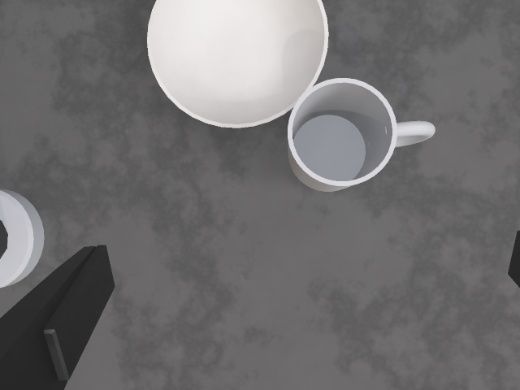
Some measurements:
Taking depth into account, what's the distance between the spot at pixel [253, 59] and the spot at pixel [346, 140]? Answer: 0.108 metres
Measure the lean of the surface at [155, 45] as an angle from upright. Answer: 24 degrees
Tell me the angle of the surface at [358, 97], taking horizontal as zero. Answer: 90 degrees
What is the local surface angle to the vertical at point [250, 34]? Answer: 90 degrees
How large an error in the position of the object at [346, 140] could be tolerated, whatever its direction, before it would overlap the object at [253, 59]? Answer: 0.008 metres
